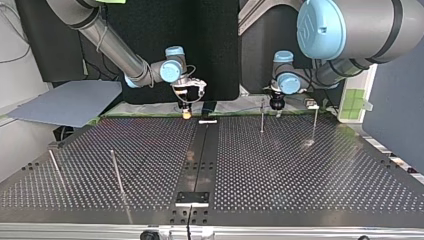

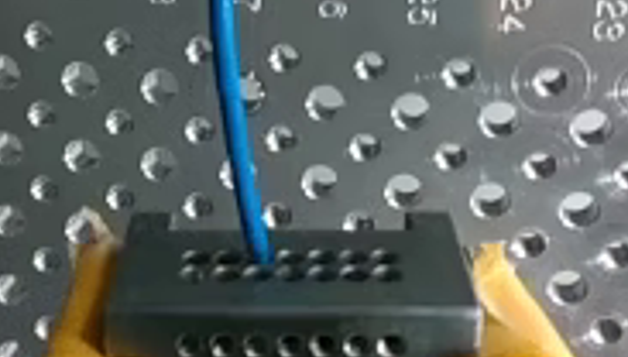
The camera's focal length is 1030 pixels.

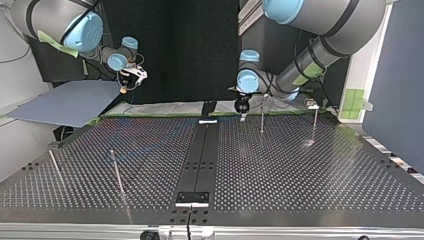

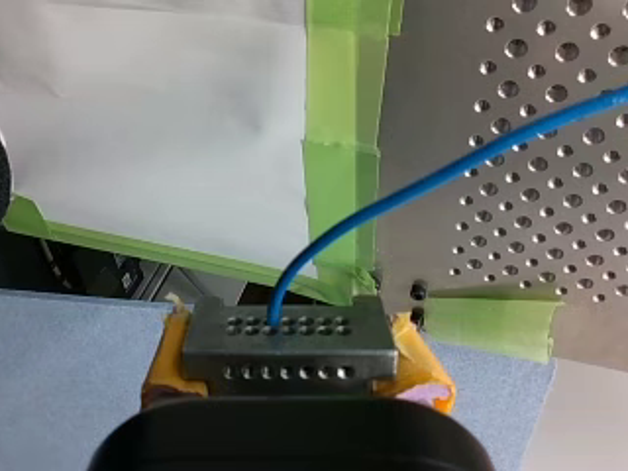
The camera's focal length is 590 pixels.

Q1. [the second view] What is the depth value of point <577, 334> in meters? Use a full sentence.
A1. The distance between the lens and point <577, 334> is 0.252 m.

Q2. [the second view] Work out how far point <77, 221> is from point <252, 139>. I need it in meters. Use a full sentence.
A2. The real-world distance between point <77, 221> and point <252, 139> is approximately 0.052 m.

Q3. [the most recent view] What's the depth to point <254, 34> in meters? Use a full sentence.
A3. The z-distance from the camera to point <254, 34> is 0.292 m.

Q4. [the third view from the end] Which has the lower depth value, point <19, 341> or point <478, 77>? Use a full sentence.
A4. Between point <19, 341> and point <478, 77>, the one more in the foreground is point <478, 77>.

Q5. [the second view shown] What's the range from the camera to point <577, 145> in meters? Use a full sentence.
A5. The z-distance from the camera to point <577, 145> is 0.235 m.

